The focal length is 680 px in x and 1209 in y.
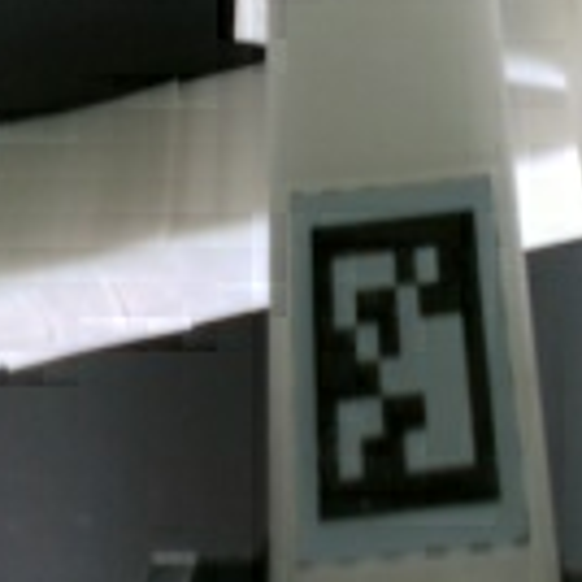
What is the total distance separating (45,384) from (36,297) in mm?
83

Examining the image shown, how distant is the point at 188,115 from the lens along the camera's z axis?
17.6cm

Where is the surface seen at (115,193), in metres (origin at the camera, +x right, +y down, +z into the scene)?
(-0.043, -0.014, 0.173)

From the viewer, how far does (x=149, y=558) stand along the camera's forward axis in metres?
0.316

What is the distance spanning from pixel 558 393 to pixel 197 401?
0.135 meters

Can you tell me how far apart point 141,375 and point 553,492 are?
175mm

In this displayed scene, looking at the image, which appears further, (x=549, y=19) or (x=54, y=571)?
(x=54, y=571)

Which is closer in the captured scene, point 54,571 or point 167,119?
point 167,119

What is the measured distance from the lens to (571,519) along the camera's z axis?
0.304 metres

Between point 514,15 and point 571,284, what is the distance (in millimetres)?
95

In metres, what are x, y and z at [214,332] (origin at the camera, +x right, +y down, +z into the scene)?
(-0.025, 0.008, 0.235)

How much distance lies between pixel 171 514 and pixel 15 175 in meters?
0.136

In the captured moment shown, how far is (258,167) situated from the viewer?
16.6cm

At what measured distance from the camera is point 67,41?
0.175 meters

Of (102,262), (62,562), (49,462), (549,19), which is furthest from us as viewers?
(62,562)

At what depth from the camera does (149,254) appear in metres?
0.166

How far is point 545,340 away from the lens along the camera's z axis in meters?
0.236

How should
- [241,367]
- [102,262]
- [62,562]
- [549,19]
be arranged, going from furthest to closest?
[62,562] > [241,367] > [102,262] > [549,19]

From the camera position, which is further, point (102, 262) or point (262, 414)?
point (262, 414)

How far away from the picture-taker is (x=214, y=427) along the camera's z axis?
0.868 feet

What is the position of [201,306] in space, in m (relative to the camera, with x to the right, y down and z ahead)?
(-0.022, 0.002, 0.175)

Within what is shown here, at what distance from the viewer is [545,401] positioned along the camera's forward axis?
256mm

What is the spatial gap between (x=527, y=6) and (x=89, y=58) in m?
0.107
